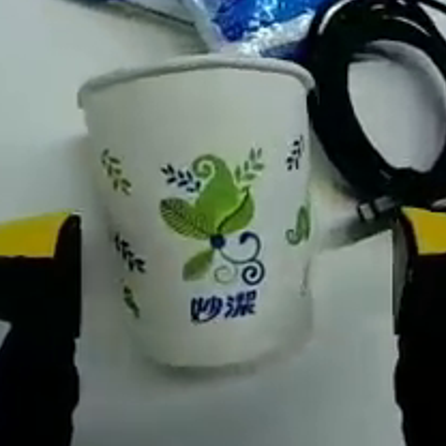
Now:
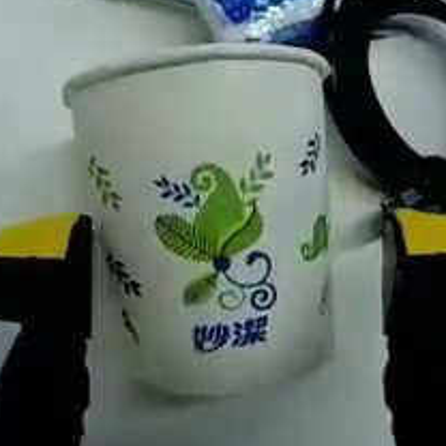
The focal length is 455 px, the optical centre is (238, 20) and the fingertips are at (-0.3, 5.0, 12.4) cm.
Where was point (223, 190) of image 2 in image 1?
[220, 177]
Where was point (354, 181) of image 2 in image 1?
[332, 188]
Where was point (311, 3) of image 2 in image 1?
[298, 26]
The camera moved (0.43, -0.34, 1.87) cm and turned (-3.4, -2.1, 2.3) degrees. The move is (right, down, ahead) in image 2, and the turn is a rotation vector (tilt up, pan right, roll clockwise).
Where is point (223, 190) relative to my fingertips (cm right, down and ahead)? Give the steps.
Match in image 1: (220, 177)
Lens distortion: small
With the camera's turn undone = (220, 177) rotated by (3.4, 2.1, -2.3) degrees = (243, 148)
Parallax in y = 148 - 190 = -42 px
Pixels from centre = 148 - 20 = 128 px
Depth = (focal length * move down - pixels from centre * move ahead) / parallax = (455 * (-0.34) - 128 * 1.87) / (-42) = (-154.7 - 239.36) / (-42) = -394.06 / (-42) = 9.4 cm
Right of the camera: about -0.3 cm
Down from the camera: about 3.7 cm
From the fingertips = (right, down, depth) - fingertips = (-0.3, 3.7, 9.4) - (-0.3, 5.0, 12.4) = (0.0, -1.3, -3.0) cm
Is that point where the fingertips would close? maybe
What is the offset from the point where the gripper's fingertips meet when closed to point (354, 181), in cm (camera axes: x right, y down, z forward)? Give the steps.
Match in image 1: (332, 188)
Lens distortion: large, but it has little effect on this depth
With the camera's turn undone = (332, 188) rotated by (3.4, 2.1, -2.3) degrees = (354, 155)
Parallax in y = 155 - 181 = -26 px
Pixels from centre = 155 - 20 = 135 px
Depth = (focal length * move down - pixels from centre * move ahead) / parallax = (455 * (-0.34) - 135 * 1.87) / (-26) = (-154.7 - 252.45) / (-26) = -407.15 / (-26) = 15.7 cm
Right of the camera: about 4.3 cm
Down from the camera: about 5.9 cm
From the fingertips = (right, down, depth) - fingertips = (4.3, 5.9, 15.7) - (-0.3, 5.0, 12.4) = (4.6, 0.9, 3.3) cm
Is that point where the fingertips would close? no
